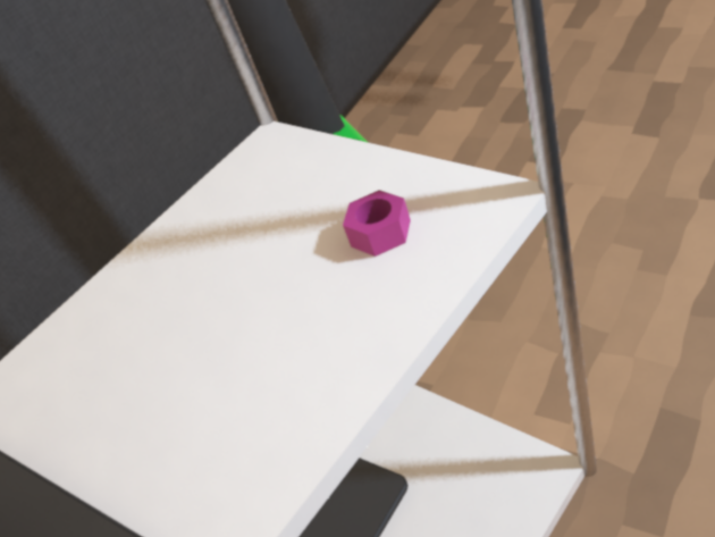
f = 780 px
Measured from the camera, is the point at (697, 14) farther than the point at (237, 422)?
Options: Yes | No

Yes

i need the depth for the nut at (380, 232)
Options: 80 centimeters | 42 centimeters

42 centimeters

Based on this photo, what's the distance between the nut at (380, 232) and the point at (306, 125)?
Options: 29 centimeters | 62 centimeters

29 centimeters

I'd like the distance from the camera to the point at (211, 119).
Options: 109 centimeters | 202 centimeters

109 centimeters

camera to the point at (388, 450) distance pls
Options: 68 centimeters | 39 centimeters | 22 centimeters

68 centimeters

Estimate the camera's range to the point at (83, 68).
Options: 90 centimeters | 61 centimeters | 134 centimeters

90 centimeters

